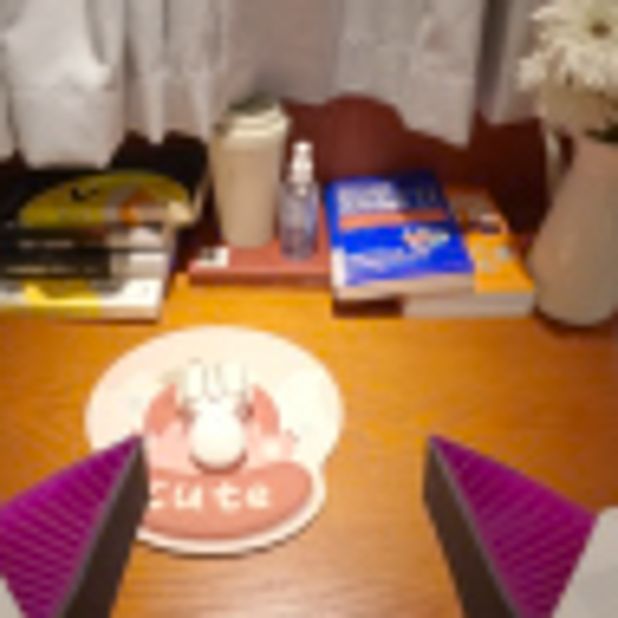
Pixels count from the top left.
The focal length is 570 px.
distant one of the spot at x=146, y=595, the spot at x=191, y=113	the spot at x=191, y=113
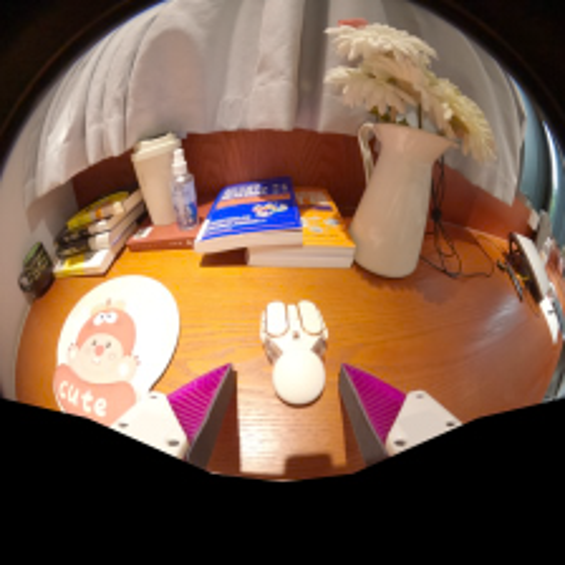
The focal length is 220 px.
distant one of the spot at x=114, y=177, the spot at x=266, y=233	the spot at x=114, y=177
